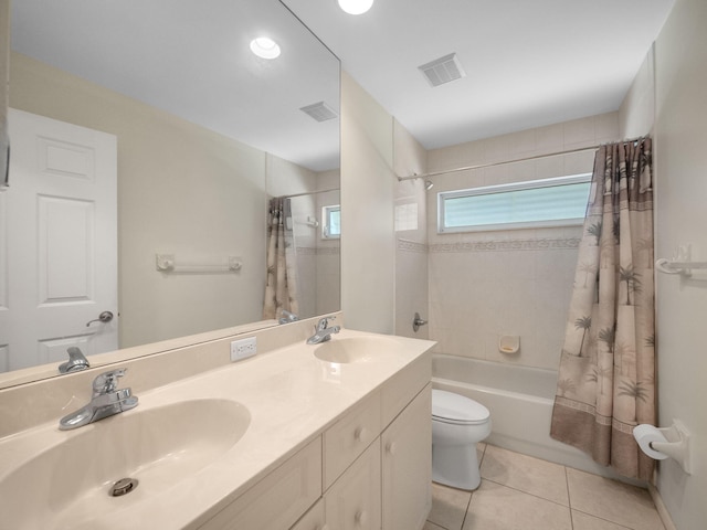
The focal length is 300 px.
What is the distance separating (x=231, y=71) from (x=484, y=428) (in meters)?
2.16

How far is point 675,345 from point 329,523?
1654mm

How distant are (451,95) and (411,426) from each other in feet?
6.67

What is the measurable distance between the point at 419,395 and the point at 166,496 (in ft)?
3.33

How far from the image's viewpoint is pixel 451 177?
2783 millimetres

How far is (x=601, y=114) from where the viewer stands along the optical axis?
2.24 meters

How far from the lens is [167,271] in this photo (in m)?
1.01

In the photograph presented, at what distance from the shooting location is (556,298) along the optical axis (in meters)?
2.36

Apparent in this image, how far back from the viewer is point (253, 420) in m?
0.71

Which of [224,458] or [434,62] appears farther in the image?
[434,62]

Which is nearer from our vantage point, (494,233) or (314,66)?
(314,66)

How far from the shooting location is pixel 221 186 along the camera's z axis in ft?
3.82

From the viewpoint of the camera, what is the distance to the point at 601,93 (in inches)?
77.9

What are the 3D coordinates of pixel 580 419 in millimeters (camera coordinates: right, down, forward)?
(1363, 925, 1780)

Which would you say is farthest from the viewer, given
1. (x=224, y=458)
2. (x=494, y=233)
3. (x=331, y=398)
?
(x=494, y=233)

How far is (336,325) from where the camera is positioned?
5.66 ft

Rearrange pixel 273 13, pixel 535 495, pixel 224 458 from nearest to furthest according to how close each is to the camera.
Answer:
pixel 224 458, pixel 273 13, pixel 535 495

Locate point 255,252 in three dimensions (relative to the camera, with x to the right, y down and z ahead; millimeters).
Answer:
(-427, -55, 1294)

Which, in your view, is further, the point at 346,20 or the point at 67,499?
the point at 346,20

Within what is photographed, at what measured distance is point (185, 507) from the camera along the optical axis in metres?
0.45

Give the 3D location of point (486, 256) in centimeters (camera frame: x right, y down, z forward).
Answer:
(118, -7, 263)

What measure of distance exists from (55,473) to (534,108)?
2.94 m

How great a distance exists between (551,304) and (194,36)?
9.11 ft
